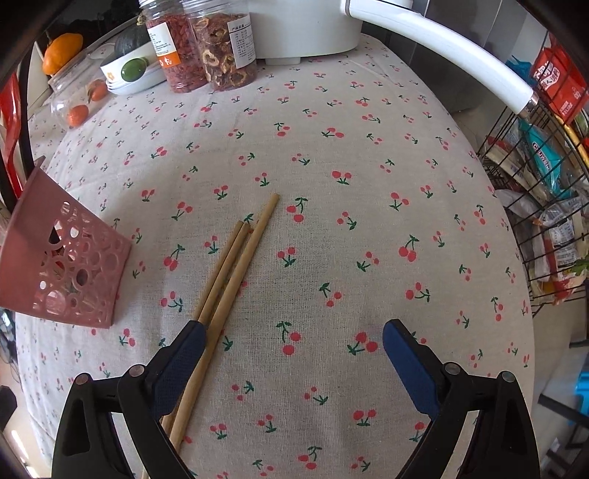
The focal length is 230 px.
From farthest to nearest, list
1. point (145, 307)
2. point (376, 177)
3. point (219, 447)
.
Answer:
point (376, 177) → point (145, 307) → point (219, 447)

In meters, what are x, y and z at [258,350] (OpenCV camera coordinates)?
(-0.021, 0.049, 0.115)

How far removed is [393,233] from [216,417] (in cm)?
15.5

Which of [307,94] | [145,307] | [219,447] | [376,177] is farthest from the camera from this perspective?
[307,94]

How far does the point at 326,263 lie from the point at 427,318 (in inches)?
2.81

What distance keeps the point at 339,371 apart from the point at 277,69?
11.57 inches

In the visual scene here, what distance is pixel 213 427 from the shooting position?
99 mm

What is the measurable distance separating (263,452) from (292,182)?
6.71 inches

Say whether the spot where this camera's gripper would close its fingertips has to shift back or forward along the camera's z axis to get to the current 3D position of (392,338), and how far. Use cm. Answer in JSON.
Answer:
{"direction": "back", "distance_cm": 2.9}

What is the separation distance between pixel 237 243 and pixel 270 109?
0.13 meters

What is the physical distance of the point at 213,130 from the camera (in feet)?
0.53

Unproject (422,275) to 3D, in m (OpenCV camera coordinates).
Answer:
(0.078, 0.010, 0.126)

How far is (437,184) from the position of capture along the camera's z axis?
14.6cm

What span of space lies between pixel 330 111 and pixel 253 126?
6.9cm

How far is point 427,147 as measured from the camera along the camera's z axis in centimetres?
15.8

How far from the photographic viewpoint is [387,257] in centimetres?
13.0

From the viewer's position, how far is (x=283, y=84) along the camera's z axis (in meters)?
0.18

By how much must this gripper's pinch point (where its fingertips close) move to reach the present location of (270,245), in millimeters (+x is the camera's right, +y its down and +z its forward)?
(-16, -45, 3)

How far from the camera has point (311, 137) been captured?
15.8cm

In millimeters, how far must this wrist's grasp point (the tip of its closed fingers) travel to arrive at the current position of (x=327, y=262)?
39

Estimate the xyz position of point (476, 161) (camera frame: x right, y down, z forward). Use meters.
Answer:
(0.177, -0.096, 0.156)

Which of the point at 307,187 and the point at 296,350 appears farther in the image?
the point at 307,187

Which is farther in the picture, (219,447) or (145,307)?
(145,307)

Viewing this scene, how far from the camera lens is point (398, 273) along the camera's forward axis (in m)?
0.13

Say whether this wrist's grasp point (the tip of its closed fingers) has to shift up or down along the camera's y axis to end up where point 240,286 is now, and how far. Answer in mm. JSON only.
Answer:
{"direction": "up", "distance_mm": 22}

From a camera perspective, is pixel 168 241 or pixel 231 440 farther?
pixel 168 241

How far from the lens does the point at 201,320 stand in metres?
0.12
